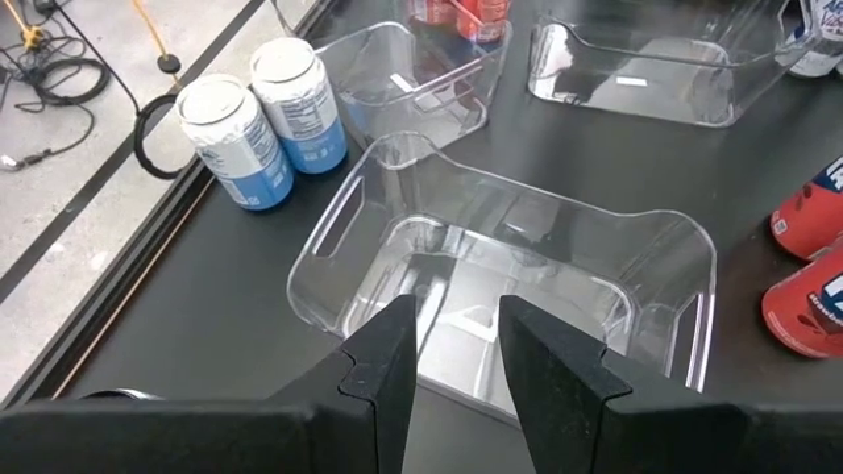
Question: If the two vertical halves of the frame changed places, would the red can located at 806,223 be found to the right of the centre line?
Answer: no

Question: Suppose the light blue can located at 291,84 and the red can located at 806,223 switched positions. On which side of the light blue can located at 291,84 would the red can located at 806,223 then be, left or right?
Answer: left

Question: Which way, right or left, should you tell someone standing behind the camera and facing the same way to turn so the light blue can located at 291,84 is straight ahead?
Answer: left

